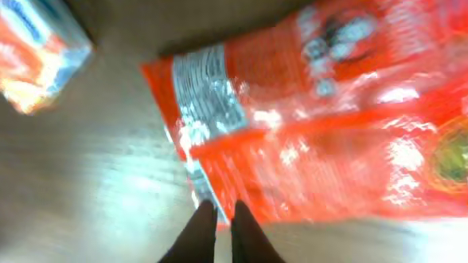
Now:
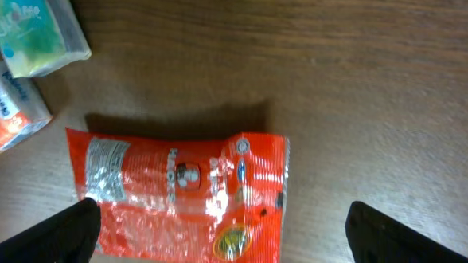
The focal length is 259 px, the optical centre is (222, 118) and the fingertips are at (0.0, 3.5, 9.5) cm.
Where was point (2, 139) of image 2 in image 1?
[43, 78]
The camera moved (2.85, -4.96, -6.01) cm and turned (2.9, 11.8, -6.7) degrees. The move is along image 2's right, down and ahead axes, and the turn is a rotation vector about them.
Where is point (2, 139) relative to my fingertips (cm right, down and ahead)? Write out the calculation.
Same point in image 1: (43, 78)
Lens distortion: small
With the camera's turn undone = (43, 78) rotated by (-2.9, -11.8, 6.7) degrees = (-41, 57)
Shift in y = 57 - 139 = -82 px
Pixels from centre = 57 - 118 = -61 px
Depth = (focal length * move down - pixels from centre * move ahead) / shift = (259 * (-4.96) - (-61) * (-6.01)) / (-82) = (-1284.64 - 366.61) / (-82) = -1651.25 / (-82) = 20.1 cm
Right of the camera ~ -17.3 cm
Down from the camera ~ 1.7 cm
Offset = (right, down, depth) - fingertips = (-17.3, 1.7, 20.1) - (0.0, 3.5, 9.5) = (-17.3, -1.8, 10.6) cm
If I closed now, would that point be between the fingertips? no
